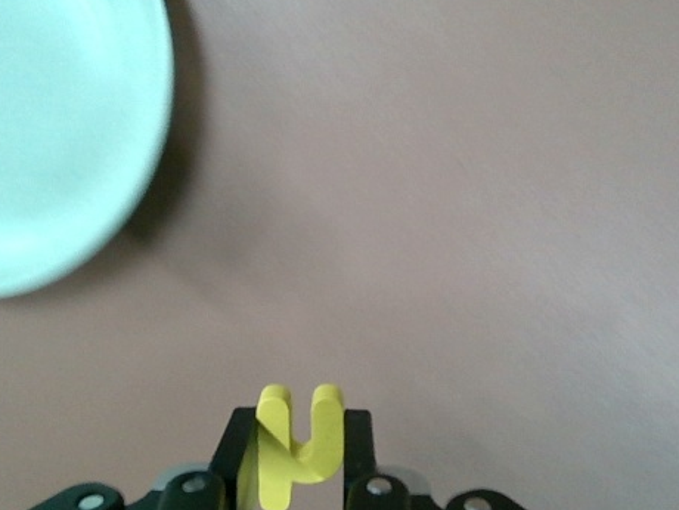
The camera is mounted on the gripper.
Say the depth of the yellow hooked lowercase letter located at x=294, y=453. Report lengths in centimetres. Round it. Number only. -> 15
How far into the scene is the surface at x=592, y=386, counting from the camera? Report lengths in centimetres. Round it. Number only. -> 26
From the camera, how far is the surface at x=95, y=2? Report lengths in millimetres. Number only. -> 250
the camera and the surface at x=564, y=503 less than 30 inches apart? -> Yes
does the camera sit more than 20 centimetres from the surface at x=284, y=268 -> Yes
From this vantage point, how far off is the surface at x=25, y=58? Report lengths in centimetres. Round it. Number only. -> 26
